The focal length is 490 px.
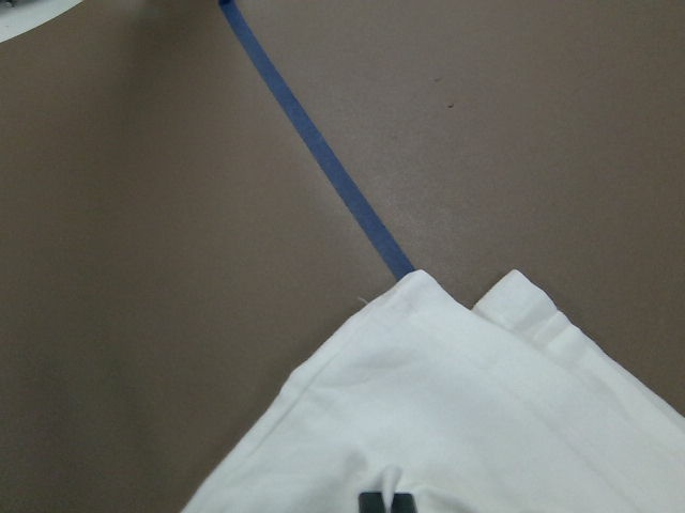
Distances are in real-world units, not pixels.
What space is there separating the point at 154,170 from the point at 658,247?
0.821ft

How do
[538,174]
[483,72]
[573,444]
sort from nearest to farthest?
1. [573,444]
2. [538,174]
3. [483,72]

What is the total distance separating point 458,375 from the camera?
0.630 feet

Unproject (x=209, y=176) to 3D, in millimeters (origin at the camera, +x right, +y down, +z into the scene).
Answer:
(-72, -42, 263)

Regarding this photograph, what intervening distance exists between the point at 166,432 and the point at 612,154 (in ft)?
0.789

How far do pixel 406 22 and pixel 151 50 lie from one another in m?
0.163

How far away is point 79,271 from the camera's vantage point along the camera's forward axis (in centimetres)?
24.4

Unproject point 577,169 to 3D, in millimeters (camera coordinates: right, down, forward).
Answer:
(113, -42, 240)

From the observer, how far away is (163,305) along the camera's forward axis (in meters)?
0.230

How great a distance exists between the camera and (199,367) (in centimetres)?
21.4

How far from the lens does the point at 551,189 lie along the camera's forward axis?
0.236 metres

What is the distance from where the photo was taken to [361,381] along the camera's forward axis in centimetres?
19.7

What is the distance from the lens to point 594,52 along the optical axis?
0.275 metres

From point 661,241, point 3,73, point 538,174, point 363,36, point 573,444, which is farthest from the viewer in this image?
point 3,73

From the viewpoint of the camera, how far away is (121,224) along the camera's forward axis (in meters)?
0.255

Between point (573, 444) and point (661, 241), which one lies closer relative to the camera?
point (573, 444)

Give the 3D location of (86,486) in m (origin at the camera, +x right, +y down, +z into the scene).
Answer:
(-0.102, 0.092, 0.195)

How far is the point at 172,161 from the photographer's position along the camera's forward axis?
0.271 metres

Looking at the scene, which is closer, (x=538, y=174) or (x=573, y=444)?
(x=573, y=444)

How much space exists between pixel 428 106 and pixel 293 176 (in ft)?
0.275

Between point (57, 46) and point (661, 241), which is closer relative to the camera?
point (661, 241)

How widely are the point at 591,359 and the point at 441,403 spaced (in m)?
0.063

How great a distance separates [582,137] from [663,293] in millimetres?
87
